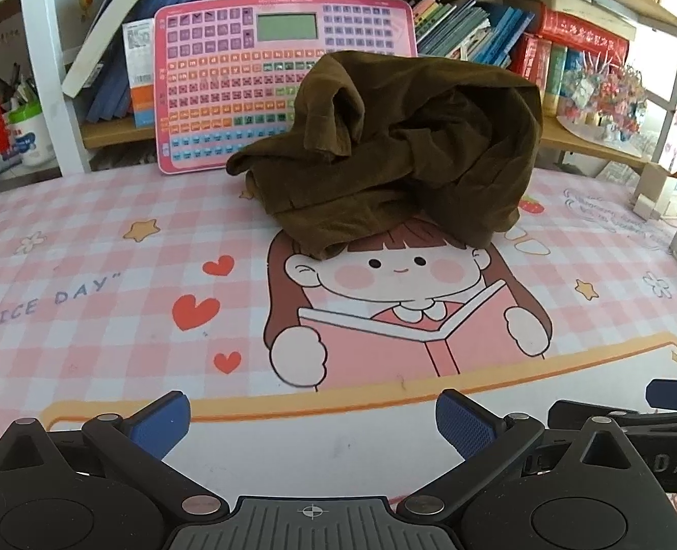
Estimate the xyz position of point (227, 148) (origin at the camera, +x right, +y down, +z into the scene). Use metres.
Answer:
(-0.122, -0.144, 0.399)

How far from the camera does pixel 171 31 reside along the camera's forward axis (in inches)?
13.64

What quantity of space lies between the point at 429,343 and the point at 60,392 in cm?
24.1

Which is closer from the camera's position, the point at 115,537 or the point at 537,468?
the point at 115,537

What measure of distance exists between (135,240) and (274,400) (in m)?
0.205

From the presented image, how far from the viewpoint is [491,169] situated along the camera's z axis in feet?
0.932

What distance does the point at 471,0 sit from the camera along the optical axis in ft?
1.334

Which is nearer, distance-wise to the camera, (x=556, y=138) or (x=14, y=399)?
(x=14, y=399)

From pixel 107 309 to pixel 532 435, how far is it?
271 millimetres

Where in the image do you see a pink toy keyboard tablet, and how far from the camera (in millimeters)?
(262, 78), 386 millimeters

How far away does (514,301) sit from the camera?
270 millimetres

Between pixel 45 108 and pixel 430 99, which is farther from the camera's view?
pixel 45 108

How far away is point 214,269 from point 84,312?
0.107 m

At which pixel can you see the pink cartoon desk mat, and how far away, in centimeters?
(58, 277), 26.5 centimeters

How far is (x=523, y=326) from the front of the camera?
25.0 cm

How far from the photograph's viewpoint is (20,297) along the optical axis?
24.3cm

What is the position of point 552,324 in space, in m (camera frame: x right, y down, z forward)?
(0.162, 0.034, 0.253)

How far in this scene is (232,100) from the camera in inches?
15.22

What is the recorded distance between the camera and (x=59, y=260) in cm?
28.1

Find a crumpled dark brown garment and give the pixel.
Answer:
(395, 154)
